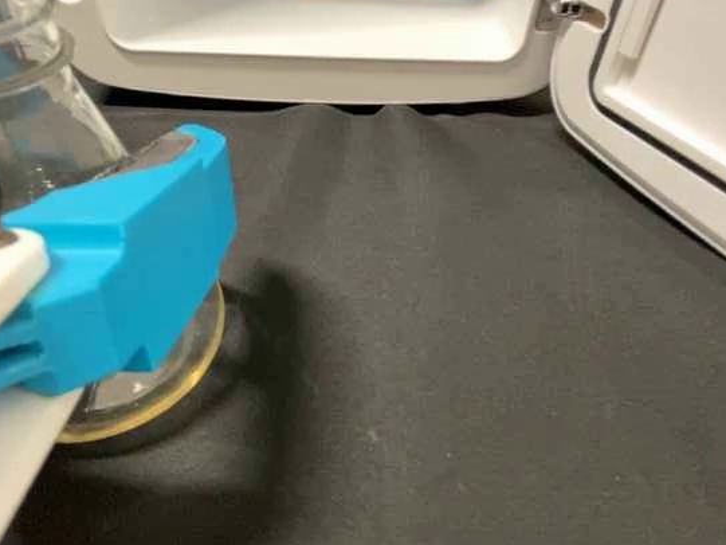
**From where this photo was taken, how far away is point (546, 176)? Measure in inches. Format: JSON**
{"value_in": 11.2}

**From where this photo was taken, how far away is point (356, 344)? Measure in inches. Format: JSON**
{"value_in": 8.1}

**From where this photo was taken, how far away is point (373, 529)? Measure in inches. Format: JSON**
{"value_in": 6.4}

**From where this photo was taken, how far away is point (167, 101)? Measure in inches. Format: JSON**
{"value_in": 12.4}

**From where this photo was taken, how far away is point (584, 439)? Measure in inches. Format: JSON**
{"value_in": 7.3}

